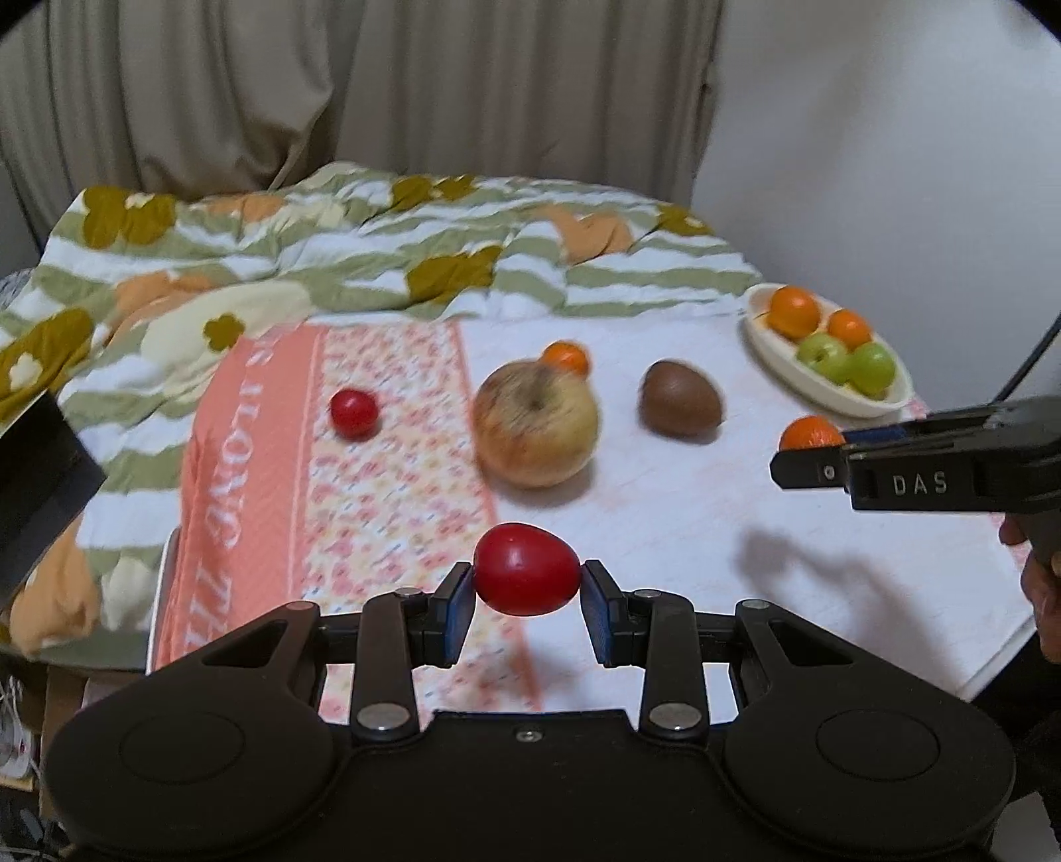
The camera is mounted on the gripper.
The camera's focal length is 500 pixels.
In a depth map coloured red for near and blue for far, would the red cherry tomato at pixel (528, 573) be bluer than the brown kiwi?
no

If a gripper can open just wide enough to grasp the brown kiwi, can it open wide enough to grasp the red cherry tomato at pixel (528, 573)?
yes

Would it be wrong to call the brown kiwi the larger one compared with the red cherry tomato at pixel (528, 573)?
no

